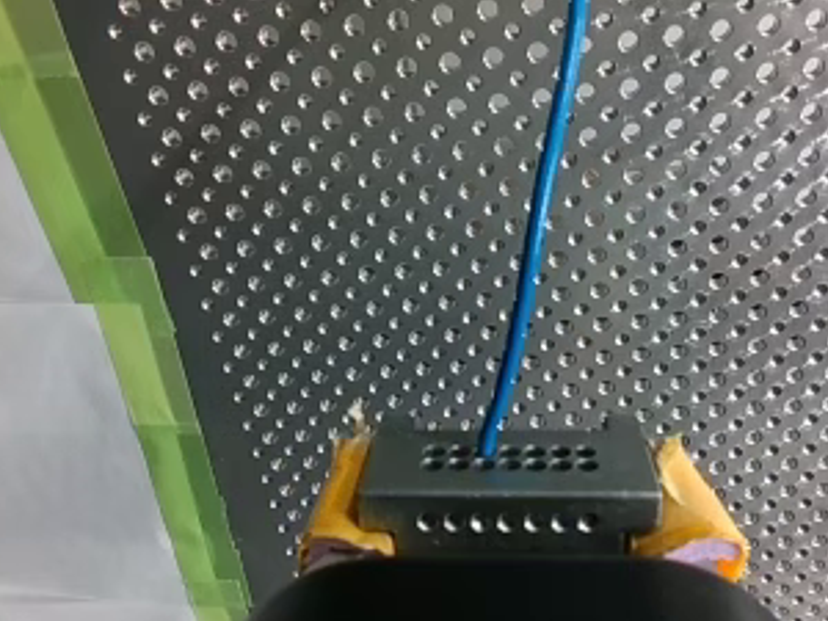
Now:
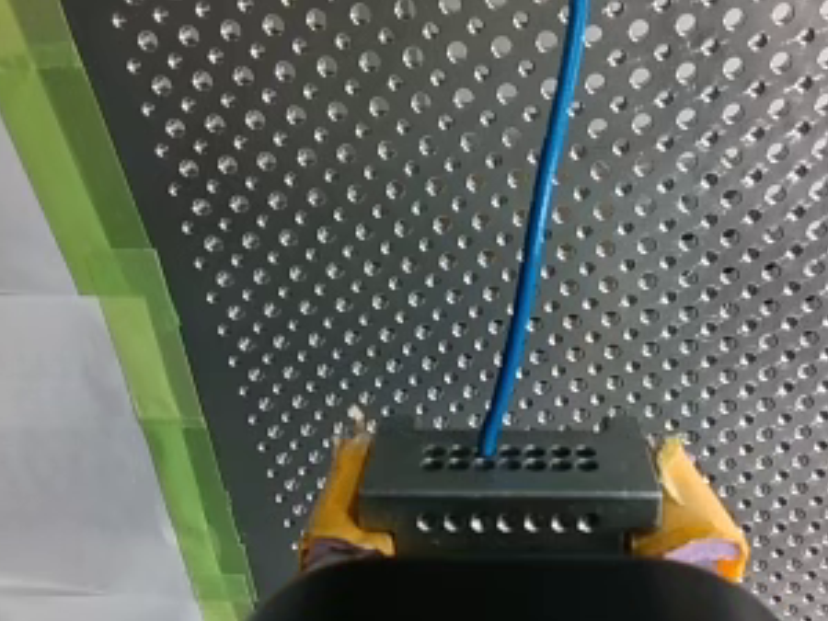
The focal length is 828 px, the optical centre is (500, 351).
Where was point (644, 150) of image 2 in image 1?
[633, 158]
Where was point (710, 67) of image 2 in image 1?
[698, 77]
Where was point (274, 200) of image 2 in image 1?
[269, 208]
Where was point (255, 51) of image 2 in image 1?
[250, 61]
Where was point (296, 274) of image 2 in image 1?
[291, 281]
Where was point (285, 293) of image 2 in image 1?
[280, 300]
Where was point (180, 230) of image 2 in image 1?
[176, 238]
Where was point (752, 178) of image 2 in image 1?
[739, 186]
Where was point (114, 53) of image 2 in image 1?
[110, 64]
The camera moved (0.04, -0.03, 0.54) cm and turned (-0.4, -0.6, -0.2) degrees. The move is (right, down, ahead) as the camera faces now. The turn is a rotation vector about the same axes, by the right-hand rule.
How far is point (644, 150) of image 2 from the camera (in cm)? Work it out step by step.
In image 1: (633, 158)
Lens distortion: small
Without the rotation = (633, 158) rotated by (0.4, 0.6, 0.2) degrees = (643, 152)
Shift in y = 152 - 150 = 2 px, too small to triangulate
Depth by eye: about 38.7 cm
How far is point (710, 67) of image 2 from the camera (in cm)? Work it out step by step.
In image 1: (698, 77)
Lens distortion: small
Without the rotation = (698, 77) rotated by (0.4, 0.6, 0.2) degrees = (709, 71)
Shift in y = 71 - 67 = 4 px, too small to triangulate
Depth by eye: about 36.6 cm
